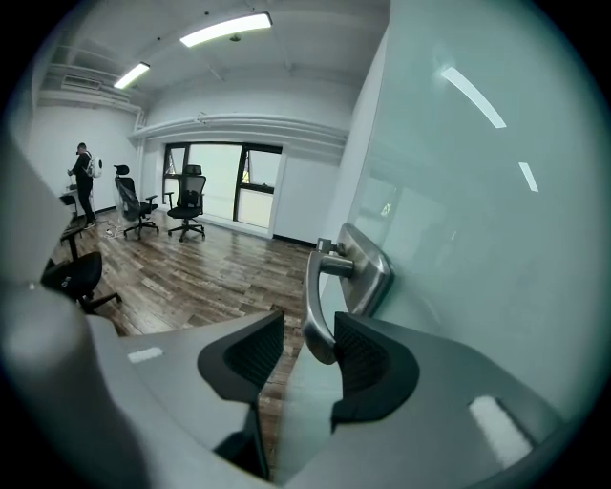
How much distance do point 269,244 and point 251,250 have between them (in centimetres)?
39.0

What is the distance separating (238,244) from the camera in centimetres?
219.9

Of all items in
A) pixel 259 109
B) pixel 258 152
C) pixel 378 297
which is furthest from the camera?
pixel 258 152

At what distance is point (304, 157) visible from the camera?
2164 millimetres

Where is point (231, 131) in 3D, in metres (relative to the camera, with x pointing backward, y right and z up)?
(-2.037, -1.361, 1.943)

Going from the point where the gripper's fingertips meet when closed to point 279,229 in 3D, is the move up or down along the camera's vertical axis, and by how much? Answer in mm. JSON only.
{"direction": "up", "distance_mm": 250}

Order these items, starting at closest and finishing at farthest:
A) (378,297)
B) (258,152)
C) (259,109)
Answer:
(378,297) → (259,109) → (258,152)

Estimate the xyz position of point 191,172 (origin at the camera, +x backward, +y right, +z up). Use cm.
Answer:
(-188.3, -193.2, 112.7)

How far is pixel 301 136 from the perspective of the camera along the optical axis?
2.005 m

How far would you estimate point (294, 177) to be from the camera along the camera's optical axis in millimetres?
2291

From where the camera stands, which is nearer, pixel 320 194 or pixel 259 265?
pixel 259 265

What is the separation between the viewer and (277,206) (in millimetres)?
2485

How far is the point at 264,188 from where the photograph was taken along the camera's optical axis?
255.8 centimetres

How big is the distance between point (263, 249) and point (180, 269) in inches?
46.96

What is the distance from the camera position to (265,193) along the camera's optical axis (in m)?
2.593

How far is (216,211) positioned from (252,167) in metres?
1.247

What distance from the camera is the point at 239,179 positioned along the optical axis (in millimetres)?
2514

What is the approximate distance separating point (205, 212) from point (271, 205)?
5.493 ft

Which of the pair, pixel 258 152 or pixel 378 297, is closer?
pixel 378 297

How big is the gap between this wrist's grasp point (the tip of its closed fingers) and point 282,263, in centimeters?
196.9

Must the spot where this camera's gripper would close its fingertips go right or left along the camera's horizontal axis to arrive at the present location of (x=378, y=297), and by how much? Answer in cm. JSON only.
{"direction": "right", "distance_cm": 6.8}

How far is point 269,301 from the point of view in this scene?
133.7 cm

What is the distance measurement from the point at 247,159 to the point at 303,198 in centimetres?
131.9

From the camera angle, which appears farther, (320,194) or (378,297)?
(320,194)

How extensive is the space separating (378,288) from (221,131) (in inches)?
127.78

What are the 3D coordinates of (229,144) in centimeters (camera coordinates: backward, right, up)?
(-228.1, -150.5, 183.8)

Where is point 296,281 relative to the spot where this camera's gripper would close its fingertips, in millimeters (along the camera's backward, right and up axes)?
(-1613, -133, -448)
